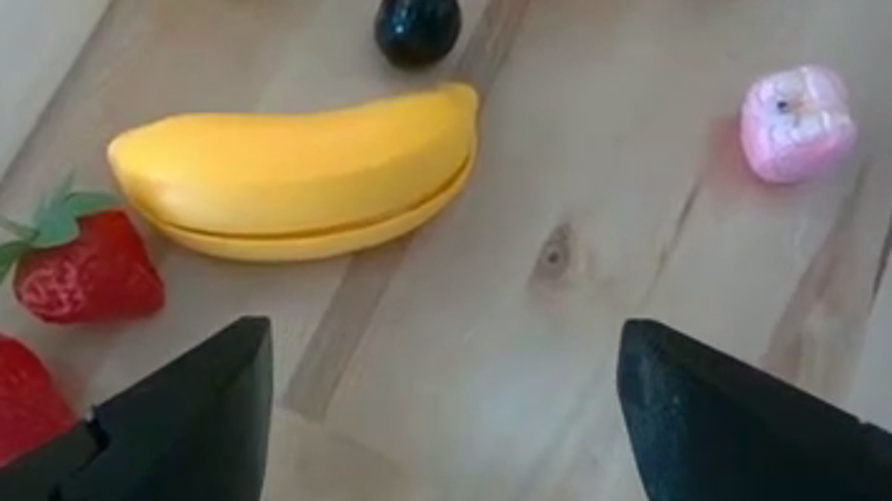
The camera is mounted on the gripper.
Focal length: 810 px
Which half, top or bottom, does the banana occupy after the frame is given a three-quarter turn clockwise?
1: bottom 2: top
1
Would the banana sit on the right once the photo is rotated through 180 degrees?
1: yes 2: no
1
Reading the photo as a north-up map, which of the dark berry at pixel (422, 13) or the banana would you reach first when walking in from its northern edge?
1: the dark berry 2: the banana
1
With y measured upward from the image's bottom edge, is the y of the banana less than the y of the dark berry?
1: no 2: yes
2
